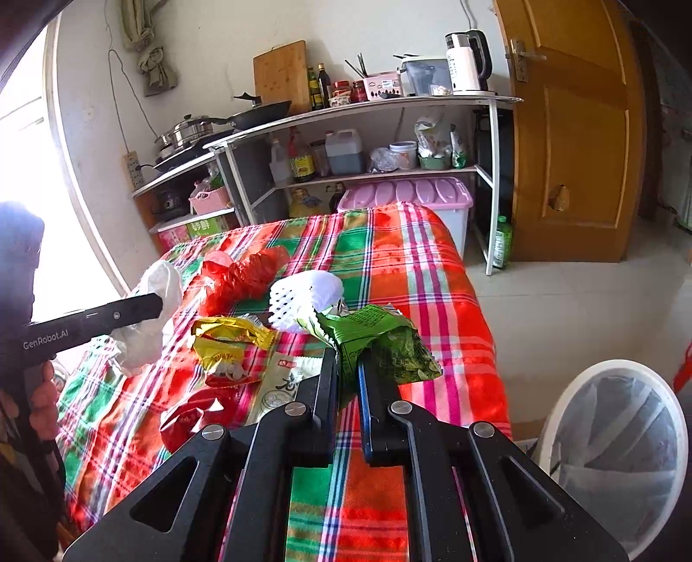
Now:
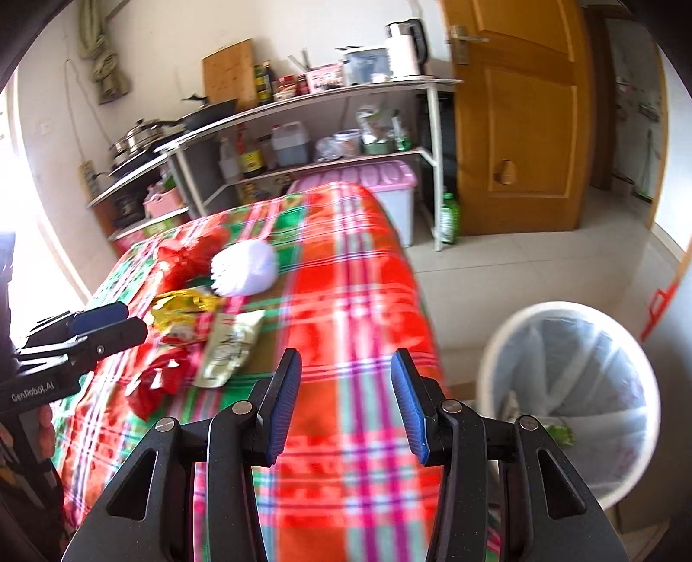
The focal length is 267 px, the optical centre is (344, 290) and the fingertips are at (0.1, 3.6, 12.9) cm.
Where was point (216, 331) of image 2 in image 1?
[269, 373]
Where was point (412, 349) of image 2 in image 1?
[491, 420]
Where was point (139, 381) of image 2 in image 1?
[176, 417]
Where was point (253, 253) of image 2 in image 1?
[319, 289]
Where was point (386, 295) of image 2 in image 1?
[465, 351]
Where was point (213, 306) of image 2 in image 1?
[267, 341]
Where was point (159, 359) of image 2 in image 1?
[200, 395]
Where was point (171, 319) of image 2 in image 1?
[217, 355]
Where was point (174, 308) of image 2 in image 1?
[219, 335]
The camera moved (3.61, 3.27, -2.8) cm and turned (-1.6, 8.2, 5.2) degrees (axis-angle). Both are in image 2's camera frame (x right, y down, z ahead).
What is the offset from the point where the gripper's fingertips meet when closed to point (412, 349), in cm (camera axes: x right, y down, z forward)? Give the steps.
In image 1: (491, 420)
Lens distortion: too large to triangulate
Depth ≈ 19.5 cm
Right of the camera ≈ 5.2 cm
Down from the camera ≈ 4.5 cm
Offset = (right, down, depth) - fingertips = (5.2, 4.5, 19.5) - (0.1, 3.6, 12.9) = (5.1, 0.9, 6.6) cm
Between the fingers? no
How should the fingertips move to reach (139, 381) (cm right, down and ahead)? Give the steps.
In image 1: (176, 417)
Lens distortion: too large to triangulate
Depth ≈ 18.4 cm
Right of the camera ≈ -19.3 cm
Down from the camera ≈ 8.5 cm
Offset = (right, down, depth) - fingertips = (-19.3, 8.5, 18.4) - (0.1, 3.6, 12.9) = (-19.4, 4.9, 5.5) cm
Between the fingers? no
